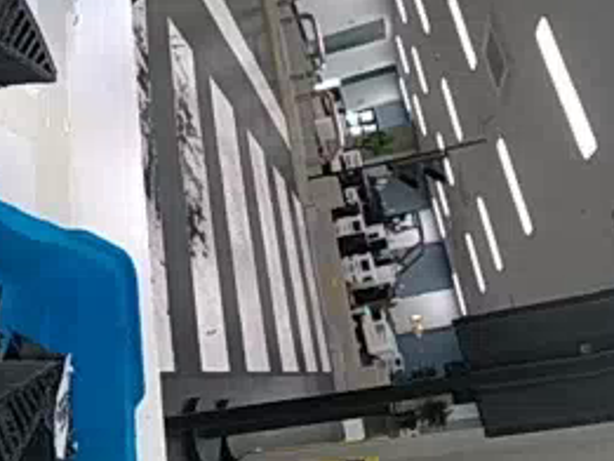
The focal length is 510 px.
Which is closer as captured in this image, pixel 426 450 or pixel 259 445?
pixel 426 450

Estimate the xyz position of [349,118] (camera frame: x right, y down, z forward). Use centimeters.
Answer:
(69.1, -191.4, 884.8)

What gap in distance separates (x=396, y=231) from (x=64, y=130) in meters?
10.210

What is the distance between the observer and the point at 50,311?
15.15 inches

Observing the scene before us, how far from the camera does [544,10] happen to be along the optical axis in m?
4.622

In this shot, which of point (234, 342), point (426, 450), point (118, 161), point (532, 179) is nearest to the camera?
point (118, 161)

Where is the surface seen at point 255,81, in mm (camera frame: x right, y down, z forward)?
(-606, -1720, 5806)

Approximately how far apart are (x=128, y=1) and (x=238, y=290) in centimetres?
286.8

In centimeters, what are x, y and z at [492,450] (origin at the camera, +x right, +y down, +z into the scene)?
(72.7, 87.4, 215.0)

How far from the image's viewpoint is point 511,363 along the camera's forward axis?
1.504 metres

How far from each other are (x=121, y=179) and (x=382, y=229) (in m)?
10.017

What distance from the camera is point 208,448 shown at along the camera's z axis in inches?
93.49

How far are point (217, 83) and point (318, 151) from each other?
3.984m

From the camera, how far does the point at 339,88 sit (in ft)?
28.571

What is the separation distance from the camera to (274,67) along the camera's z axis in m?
7.260

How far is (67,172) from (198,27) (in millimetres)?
3873

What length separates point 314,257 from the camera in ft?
23.623

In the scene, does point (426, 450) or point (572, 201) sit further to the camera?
point (572, 201)

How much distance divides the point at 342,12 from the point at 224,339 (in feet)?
22.140

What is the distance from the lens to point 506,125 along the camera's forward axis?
6409 millimetres

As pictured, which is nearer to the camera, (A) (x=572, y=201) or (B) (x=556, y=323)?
(B) (x=556, y=323)

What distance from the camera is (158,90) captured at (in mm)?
2810

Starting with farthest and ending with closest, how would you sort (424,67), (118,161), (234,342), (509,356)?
(424,67)
(234,342)
(509,356)
(118,161)
